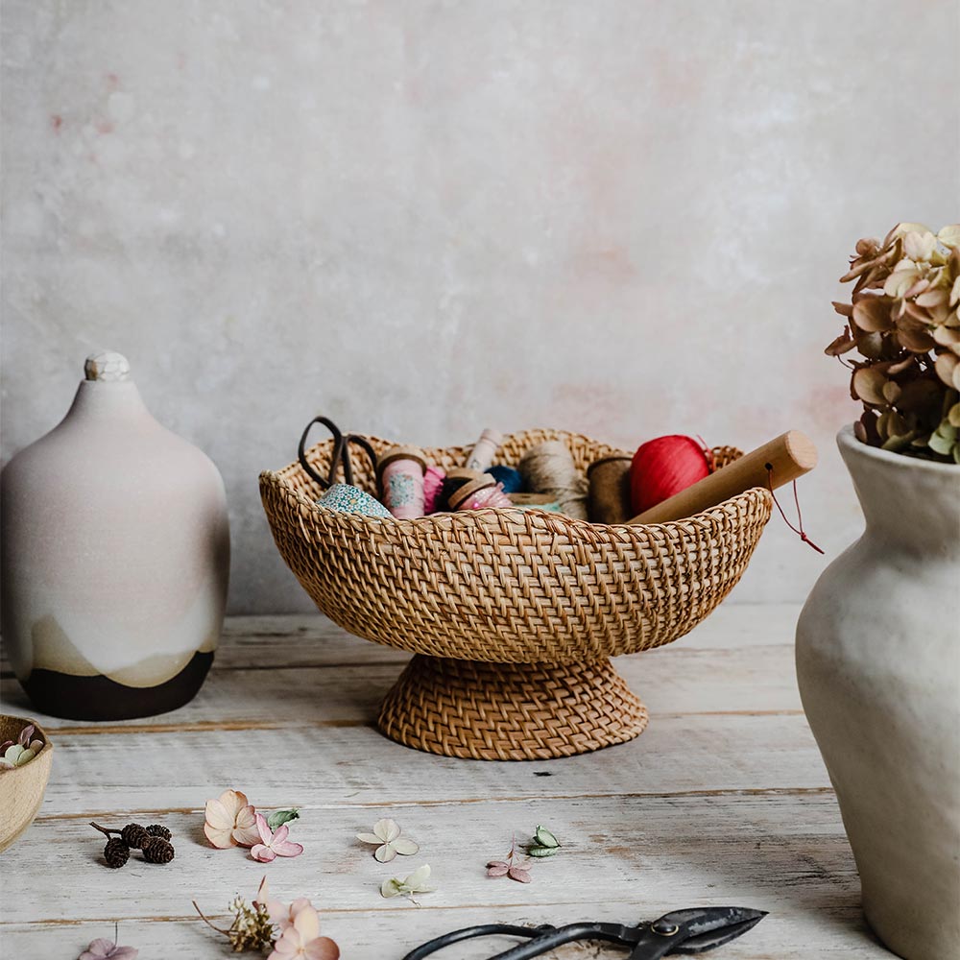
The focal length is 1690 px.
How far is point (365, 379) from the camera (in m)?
1.22
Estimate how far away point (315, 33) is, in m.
1.16
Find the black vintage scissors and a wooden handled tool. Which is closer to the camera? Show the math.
Black vintage scissors: at (336, 454), depth ≈ 106.7 cm
Wooden handled tool: at (740, 478), depth ≈ 94.3 cm
Depths: 94.3 < 106.7
Answer: wooden handled tool
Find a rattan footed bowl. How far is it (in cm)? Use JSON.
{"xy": [510, 603], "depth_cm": 89.8}
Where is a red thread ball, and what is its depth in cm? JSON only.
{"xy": [665, 469], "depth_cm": 103.6}
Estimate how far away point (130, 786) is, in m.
0.92
